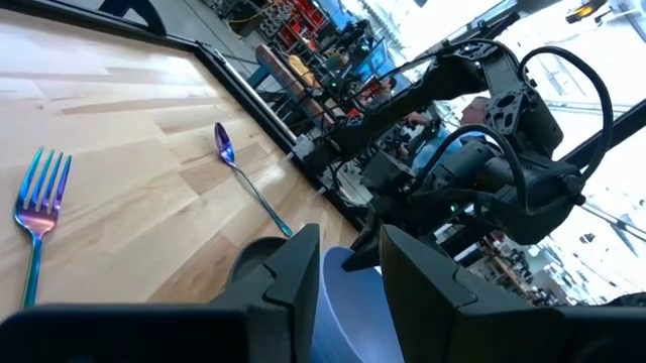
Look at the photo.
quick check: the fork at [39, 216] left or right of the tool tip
Left
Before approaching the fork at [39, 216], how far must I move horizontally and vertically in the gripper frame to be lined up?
Left 8.3 inches / down 1.7 inches
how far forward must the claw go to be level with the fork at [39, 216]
4.2 inches
